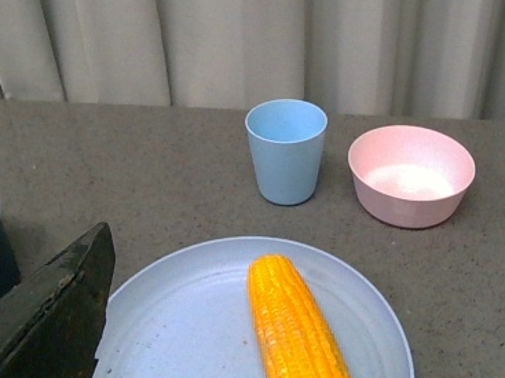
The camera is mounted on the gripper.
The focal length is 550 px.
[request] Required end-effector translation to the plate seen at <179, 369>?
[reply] 8.1 cm left, 27.7 cm down, 16.5 cm forward.
